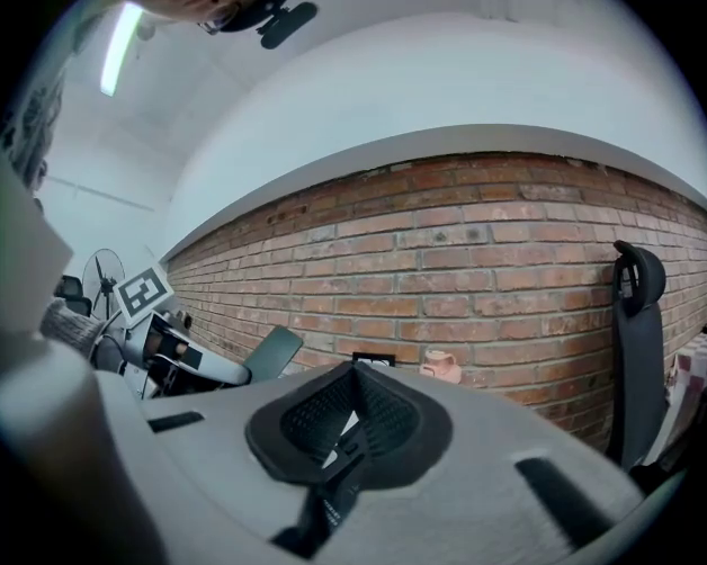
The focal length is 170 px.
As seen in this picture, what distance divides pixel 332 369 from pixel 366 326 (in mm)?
362

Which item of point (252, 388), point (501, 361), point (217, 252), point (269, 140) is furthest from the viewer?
point (217, 252)

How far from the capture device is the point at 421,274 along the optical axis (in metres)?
0.407

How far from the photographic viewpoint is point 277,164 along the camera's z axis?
1.581 feet

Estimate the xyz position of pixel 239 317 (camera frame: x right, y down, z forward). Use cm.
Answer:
(-52.0, 16.4, 68.2)

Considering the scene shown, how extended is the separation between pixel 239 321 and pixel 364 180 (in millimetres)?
775

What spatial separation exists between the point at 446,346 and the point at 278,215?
0.740 meters

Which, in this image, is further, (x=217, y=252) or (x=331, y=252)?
(x=217, y=252)

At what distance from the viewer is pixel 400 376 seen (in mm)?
89

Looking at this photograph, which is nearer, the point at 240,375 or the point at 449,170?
the point at 240,375

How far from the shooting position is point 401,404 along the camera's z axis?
0.064 m

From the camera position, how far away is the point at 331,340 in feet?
1.596

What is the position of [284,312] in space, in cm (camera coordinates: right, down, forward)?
(-24.5, 10.6, 57.1)

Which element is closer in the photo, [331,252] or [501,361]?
[501,361]

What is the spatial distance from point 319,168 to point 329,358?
0.570 meters

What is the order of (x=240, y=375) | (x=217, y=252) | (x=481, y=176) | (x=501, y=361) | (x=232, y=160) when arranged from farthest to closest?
(x=217, y=252) > (x=232, y=160) > (x=481, y=176) > (x=501, y=361) > (x=240, y=375)

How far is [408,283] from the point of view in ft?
1.374

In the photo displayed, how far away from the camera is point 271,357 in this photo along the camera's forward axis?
0.192m

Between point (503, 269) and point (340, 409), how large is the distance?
44.9 centimetres

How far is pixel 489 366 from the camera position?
31.6 cm

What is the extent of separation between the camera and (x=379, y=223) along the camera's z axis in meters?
0.464

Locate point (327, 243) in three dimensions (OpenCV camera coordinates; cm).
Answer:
(-8.5, -12.4, 53.0)

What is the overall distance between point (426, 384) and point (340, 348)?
0.424m
